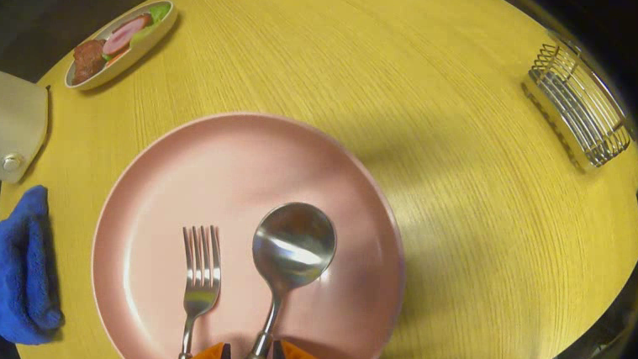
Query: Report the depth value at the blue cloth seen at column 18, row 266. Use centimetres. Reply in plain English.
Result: The camera is separated from the blue cloth seen at column 18, row 266 by 12.6 centimetres.
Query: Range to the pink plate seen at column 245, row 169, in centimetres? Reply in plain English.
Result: The camera is separated from the pink plate seen at column 245, row 169 by 16.8 centimetres.
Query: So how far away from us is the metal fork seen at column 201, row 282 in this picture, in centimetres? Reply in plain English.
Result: From the viewpoint of this photo, the metal fork seen at column 201, row 282 is 14.3 centimetres away.
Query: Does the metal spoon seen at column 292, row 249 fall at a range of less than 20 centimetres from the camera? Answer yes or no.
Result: Yes
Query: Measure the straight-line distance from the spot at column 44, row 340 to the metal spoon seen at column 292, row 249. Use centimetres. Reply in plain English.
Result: The spot at column 44, row 340 and the metal spoon seen at column 292, row 249 sit about 27.1 centimetres from each other.
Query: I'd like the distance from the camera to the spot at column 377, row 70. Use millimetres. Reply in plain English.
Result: Relative to the camera, the spot at column 377, row 70 sits at a depth of 201 millimetres.
